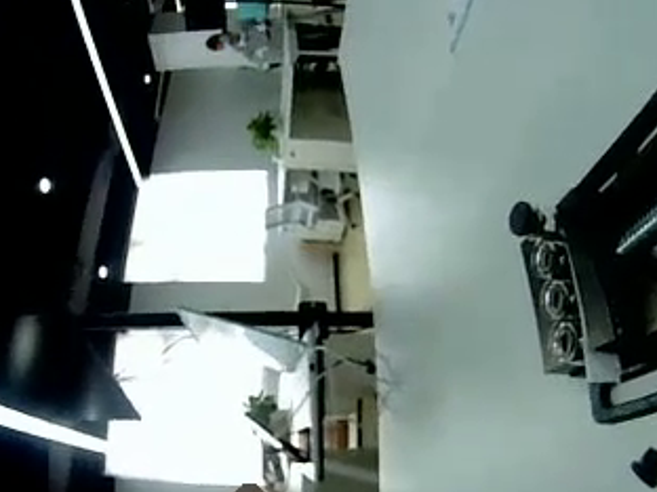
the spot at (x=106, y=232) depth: 13.6 feet
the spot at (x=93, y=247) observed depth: 11.8 feet
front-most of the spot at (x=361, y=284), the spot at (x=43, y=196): the spot at (x=43, y=196)
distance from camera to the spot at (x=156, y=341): 13.7 feet
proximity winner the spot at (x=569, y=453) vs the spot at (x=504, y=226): the spot at (x=569, y=453)
